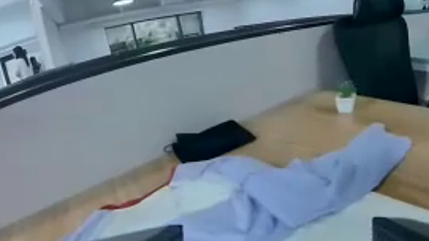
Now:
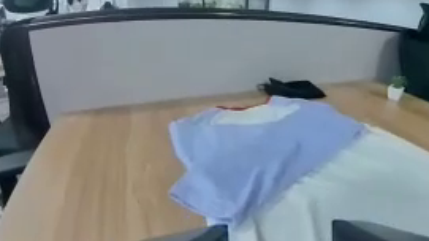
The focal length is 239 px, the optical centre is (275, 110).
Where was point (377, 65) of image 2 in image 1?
[317, 70]
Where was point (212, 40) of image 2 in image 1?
[79, 112]
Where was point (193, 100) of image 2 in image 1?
[82, 197]
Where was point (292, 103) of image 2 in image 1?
[204, 171]
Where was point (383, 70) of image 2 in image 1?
[326, 73]
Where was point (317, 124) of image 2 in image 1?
[235, 203]
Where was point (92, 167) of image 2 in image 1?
out of view
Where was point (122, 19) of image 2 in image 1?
out of view
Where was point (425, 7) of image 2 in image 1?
out of view
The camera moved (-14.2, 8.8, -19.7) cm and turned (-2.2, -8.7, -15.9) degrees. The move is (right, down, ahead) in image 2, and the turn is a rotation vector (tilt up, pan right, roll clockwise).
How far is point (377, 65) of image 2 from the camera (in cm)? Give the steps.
Match in image 1: (317, 70)
Lens distortion: too large to triangulate
Depth by eye ~ 106.2 cm
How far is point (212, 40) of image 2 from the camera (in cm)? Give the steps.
Match in image 1: (79, 112)
Lens distortion: too large to triangulate
Depth by eye ~ 66.8 cm
